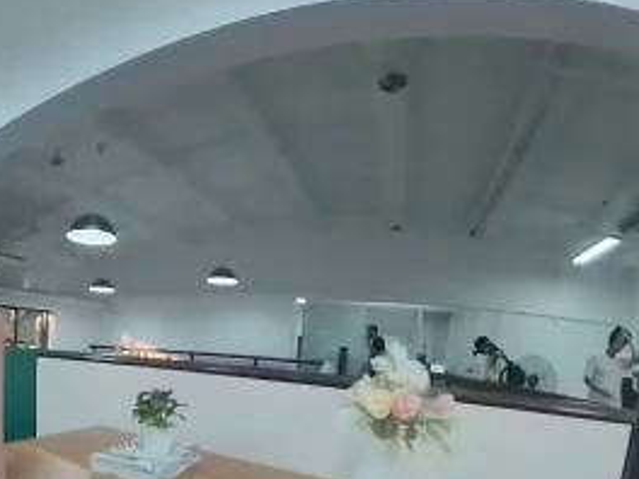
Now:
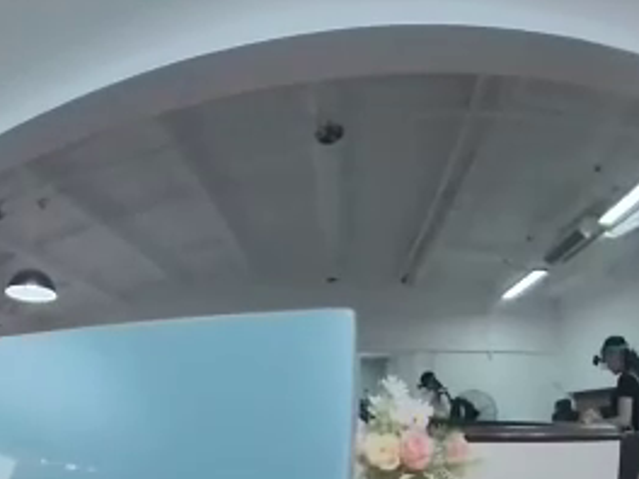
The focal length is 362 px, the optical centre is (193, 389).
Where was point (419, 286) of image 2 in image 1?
[487, 242]
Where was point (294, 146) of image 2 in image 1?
[357, 92]
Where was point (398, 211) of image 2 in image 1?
[467, 162]
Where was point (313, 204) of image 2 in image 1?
[378, 150]
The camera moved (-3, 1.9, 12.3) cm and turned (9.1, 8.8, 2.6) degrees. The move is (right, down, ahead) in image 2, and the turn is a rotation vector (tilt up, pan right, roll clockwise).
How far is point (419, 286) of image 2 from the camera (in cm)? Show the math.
Match in image 1: (487, 242)
Lens distortion: too large to triangulate
Depth ≈ 518.2 cm
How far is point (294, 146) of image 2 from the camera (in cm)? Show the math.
Match in image 1: (357, 92)
Lens distortion: too large to triangulate
Depth ≈ 292.7 cm
